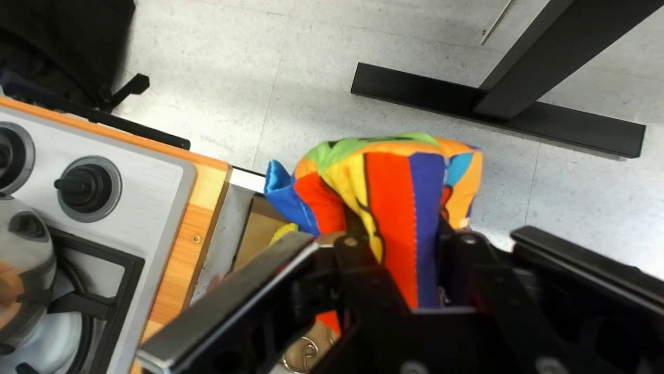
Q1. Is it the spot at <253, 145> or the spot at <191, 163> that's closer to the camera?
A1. The spot at <191, 163>

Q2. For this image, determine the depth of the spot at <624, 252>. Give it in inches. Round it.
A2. 32 in

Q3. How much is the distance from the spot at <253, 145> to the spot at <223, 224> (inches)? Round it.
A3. 23 in

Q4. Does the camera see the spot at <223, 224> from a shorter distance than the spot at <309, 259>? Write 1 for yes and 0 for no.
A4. 0

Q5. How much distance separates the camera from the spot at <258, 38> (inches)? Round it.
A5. 37 in

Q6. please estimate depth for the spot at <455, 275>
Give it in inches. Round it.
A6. 5 in

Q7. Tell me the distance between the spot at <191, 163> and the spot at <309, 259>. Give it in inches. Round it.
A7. 8 in

